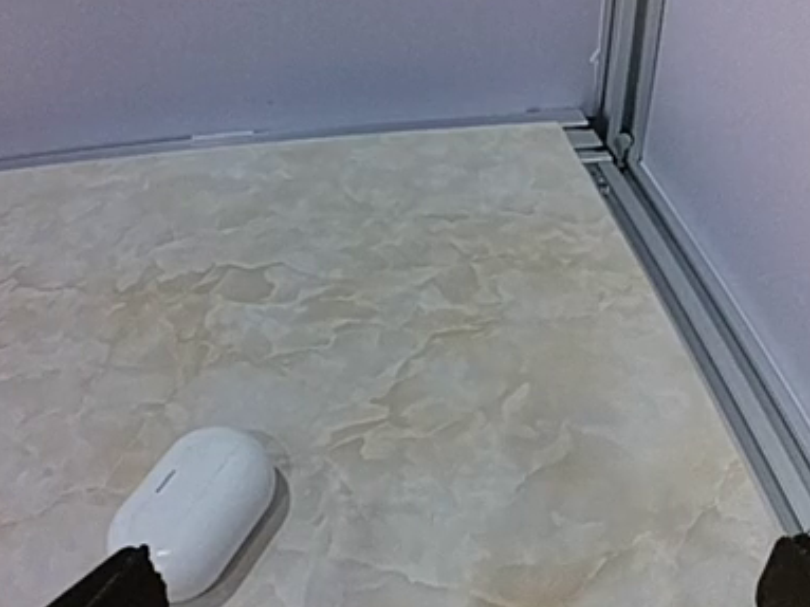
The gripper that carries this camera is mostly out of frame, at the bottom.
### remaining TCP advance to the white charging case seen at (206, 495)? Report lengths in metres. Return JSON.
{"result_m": 0.09}

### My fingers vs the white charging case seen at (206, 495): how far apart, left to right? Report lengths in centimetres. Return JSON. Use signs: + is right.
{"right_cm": -8}

